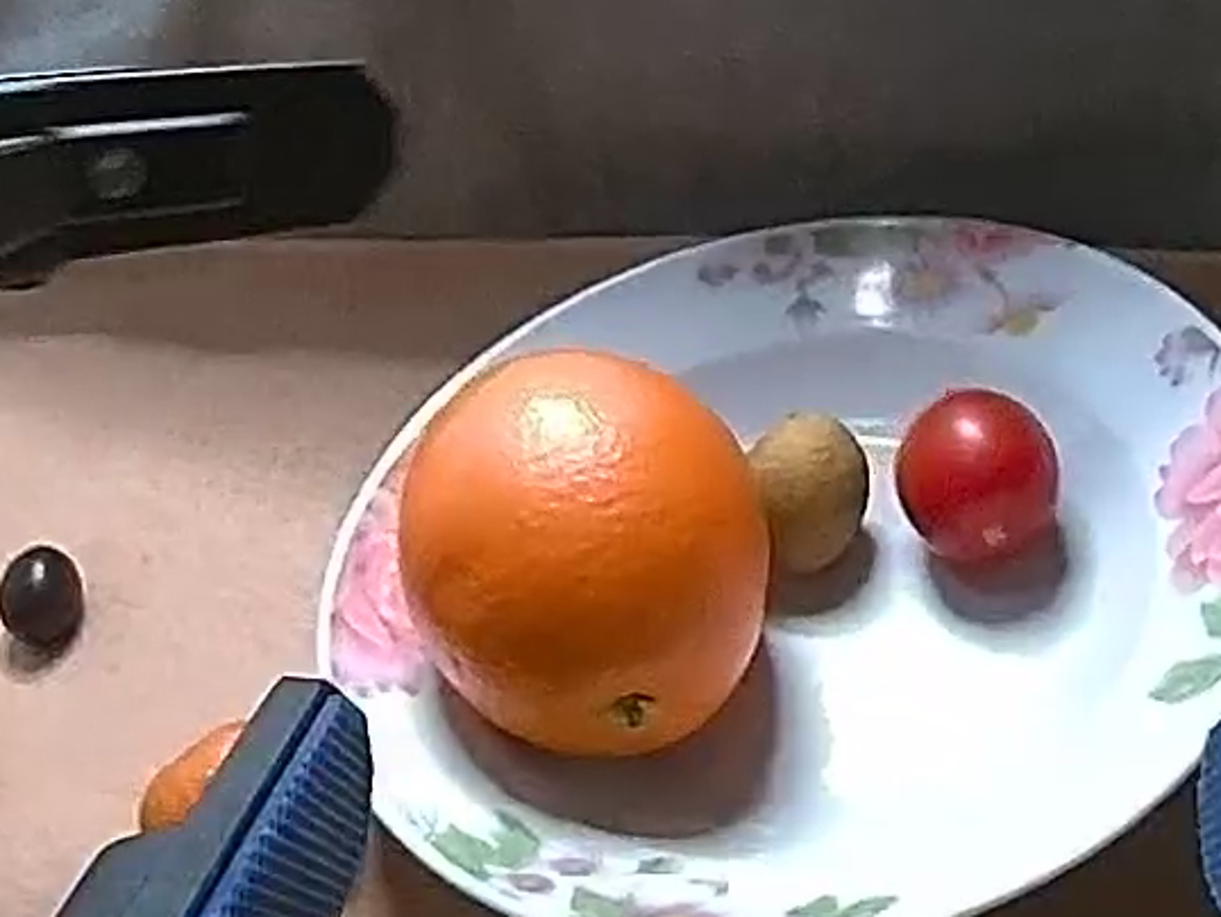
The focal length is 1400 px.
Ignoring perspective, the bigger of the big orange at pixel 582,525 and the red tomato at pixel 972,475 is the big orange.
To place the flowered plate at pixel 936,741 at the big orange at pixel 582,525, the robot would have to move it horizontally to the left in the image.
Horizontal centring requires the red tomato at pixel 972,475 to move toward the left.
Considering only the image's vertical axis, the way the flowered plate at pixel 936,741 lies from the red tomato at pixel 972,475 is down.
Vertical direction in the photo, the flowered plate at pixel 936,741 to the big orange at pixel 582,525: up.
